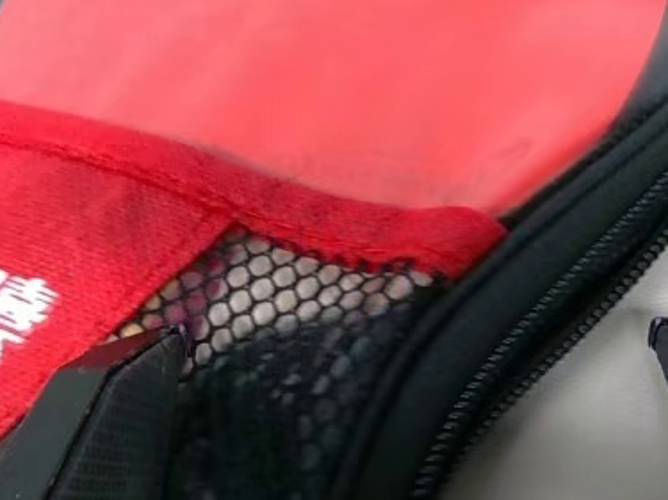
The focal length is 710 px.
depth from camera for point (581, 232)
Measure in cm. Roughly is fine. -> Looks like 9 cm.
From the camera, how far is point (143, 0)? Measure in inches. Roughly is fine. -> 6 in or so.
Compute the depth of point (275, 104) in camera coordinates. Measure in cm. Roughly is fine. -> Roughly 12 cm from the viewpoint.
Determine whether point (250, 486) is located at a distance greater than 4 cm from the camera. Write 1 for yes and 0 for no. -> 1
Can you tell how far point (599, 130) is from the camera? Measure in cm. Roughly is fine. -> Depth: 10 cm.
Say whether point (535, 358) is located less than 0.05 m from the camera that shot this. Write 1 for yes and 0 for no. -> 0
